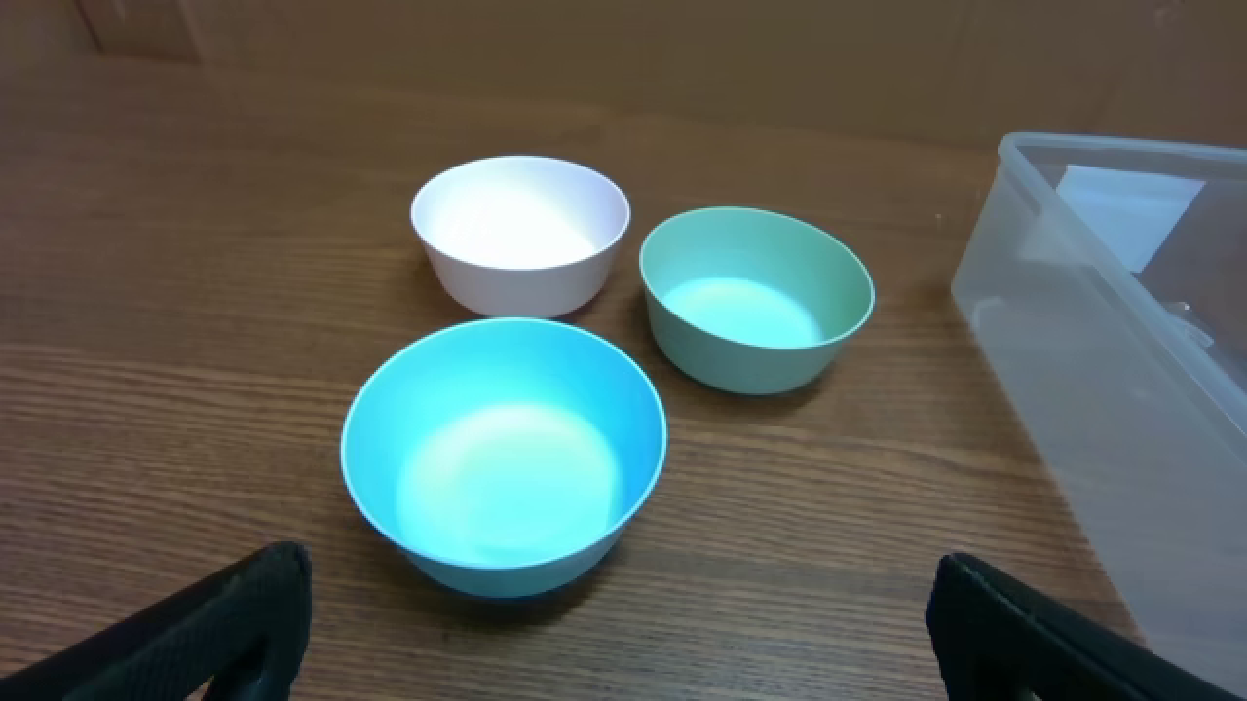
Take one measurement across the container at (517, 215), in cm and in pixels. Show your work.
True size ≈ 11.3 cm
Edges: (419, 236), (622, 236)
Size in the image = 622 − 419 = 203 px
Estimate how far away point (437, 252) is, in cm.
31.7
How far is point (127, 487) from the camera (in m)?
0.26
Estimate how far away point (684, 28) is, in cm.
53.3
